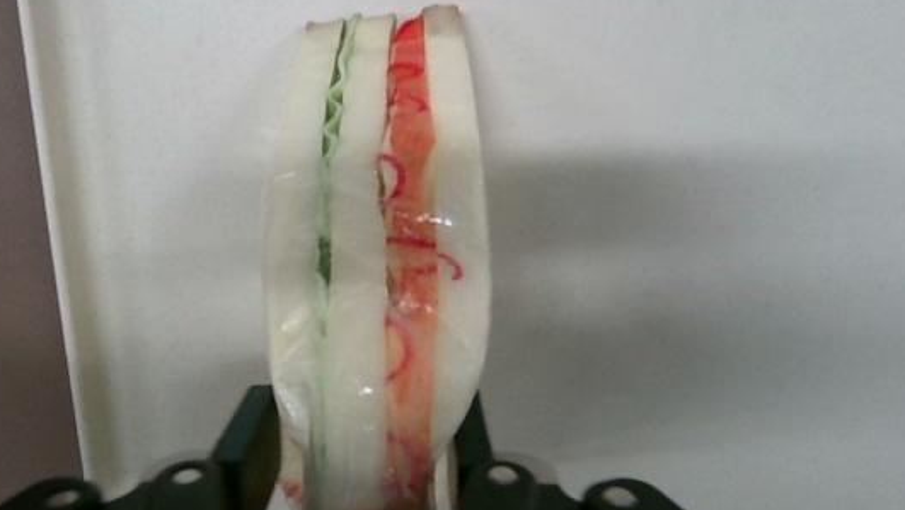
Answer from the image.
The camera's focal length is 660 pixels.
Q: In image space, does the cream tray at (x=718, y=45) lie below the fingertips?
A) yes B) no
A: B
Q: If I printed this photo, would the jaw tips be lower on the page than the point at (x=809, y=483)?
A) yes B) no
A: B
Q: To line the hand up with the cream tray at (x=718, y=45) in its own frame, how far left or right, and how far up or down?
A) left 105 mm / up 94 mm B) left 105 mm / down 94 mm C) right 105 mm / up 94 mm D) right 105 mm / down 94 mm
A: C
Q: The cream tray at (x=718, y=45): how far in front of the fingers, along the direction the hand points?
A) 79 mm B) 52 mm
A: B
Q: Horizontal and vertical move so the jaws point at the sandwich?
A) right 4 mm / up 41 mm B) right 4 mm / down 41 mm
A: A
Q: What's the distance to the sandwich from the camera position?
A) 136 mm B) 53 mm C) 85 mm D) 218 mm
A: A
